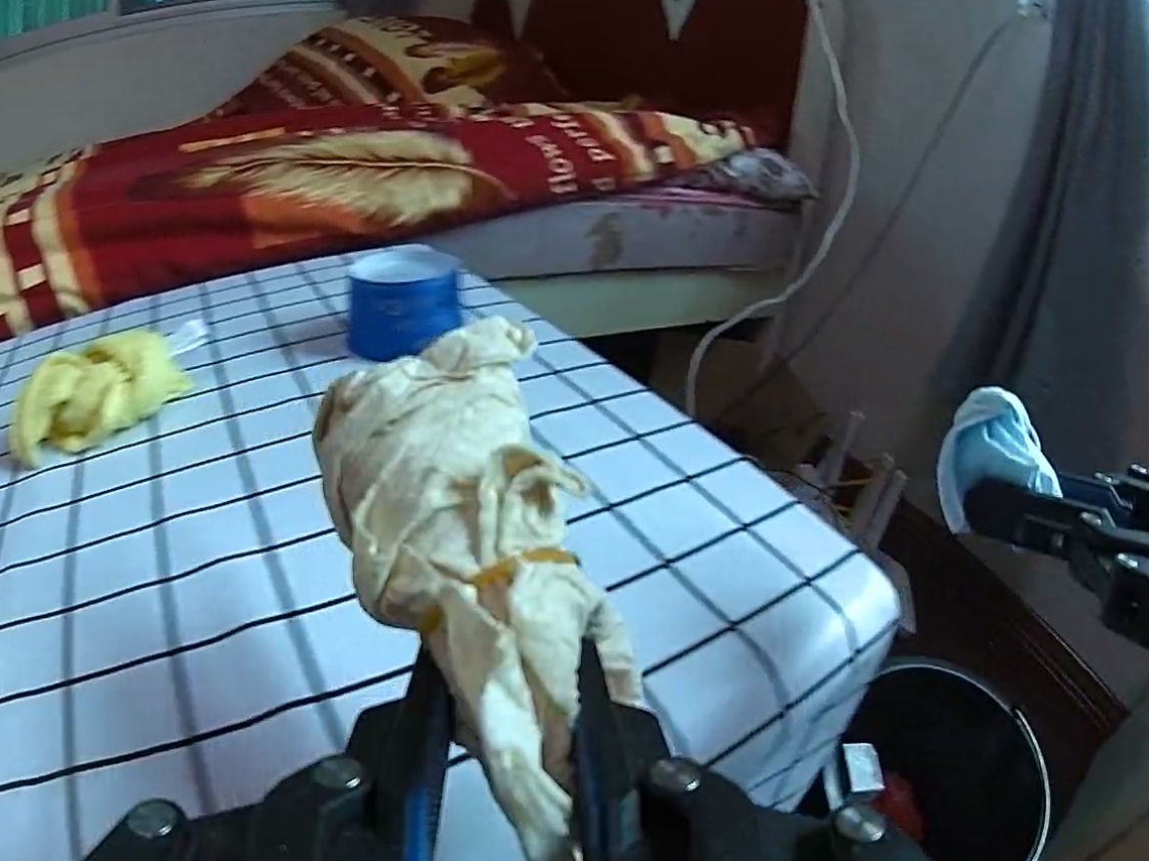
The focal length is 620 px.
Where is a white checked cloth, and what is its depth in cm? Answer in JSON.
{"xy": [18, 621], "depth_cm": 19.2}
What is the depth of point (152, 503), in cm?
25.4
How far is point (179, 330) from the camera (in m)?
0.389
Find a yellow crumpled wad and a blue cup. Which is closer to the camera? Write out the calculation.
Yellow crumpled wad: pixel (94, 399), depth ≈ 27.3 cm
Blue cup: pixel (404, 311), depth ≈ 34.2 cm
Comparison: 27.3 < 34.2
Closer: yellow crumpled wad
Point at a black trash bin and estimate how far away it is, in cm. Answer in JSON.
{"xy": [956, 782], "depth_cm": 43.0}
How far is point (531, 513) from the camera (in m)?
0.111
